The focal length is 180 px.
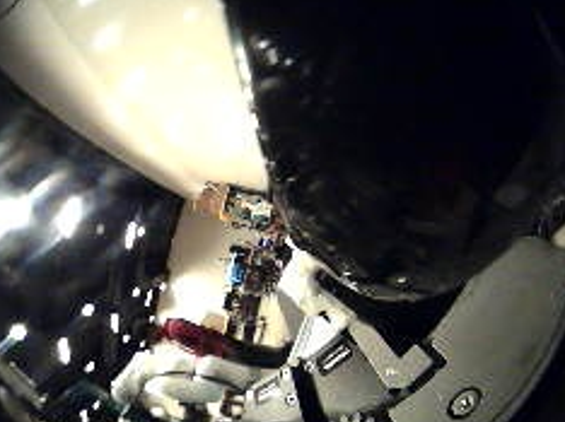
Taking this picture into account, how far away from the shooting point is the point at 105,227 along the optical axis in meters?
2.771

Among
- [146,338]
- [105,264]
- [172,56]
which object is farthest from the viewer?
[146,338]

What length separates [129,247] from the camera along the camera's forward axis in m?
3.442

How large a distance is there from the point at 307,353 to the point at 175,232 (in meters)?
6.577

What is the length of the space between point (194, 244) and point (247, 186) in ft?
13.815

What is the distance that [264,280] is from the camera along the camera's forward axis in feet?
15.857

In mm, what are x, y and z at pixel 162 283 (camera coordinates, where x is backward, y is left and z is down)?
(-5181, 3923, 2531)

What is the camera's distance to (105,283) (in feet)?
9.342

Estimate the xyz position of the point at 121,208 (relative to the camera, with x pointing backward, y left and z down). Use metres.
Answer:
(-3.206, 3.599, 0.013)

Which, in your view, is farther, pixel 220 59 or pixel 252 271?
pixel 252 271

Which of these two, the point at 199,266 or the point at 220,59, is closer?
the point at 220,59

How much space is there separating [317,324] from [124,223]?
4781mm

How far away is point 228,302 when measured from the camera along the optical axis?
197.61 inches

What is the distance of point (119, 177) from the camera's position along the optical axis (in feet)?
9.749

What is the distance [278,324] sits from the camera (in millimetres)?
3206

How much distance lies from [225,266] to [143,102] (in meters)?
5.199

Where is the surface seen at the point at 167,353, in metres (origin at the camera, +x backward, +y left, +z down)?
(-4.364, 3.542, 4.803)

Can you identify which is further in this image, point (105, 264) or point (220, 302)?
point (220, 302)

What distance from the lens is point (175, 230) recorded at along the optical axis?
18.849 feet

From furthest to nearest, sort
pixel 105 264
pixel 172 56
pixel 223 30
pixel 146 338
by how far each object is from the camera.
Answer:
pixel 146 338 > pixel 105 264 > pixel 172 56 > pixel 223 30

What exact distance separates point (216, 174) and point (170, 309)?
211.49 inches

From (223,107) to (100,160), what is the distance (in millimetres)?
3408

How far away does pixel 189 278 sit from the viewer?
5302mm
